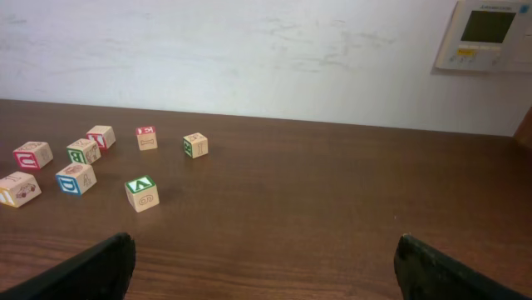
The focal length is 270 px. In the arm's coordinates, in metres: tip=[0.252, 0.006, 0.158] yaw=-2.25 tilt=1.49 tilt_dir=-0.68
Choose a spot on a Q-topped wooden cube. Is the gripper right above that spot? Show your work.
Q-topped wooden cube: pixel (19, 187)
Where the gripper would land: below the picture
Offset right in the picture ~ -0.298 m
Offset up in the picture ~ 0.197 m
Picture right, in the arm's axes = (cos(yaw), sin(yaw)) = (cos(-2.25), sin(-2.25)) = (-0.628, -0.778)
Picture up, in the arm's axes = (-sin(yaw), cos(yaw)) = (0.778, -0.628)
Move = offset right * picture right + offset up * picture up = -0.298 * (-0.628, -0.778) + 0.197 * (0.778, -0.628) = (0.340, 0.108) m
Target = tip + move = (0.252, 0.006) + (0.340, 0.108) = (0.592, 0.114) m
Length of the move = sqrt(0.340**2 + 0.108**2) = 0.357 m
Lined up (within 0.02 m)? 0.357 >= 0.02, so no
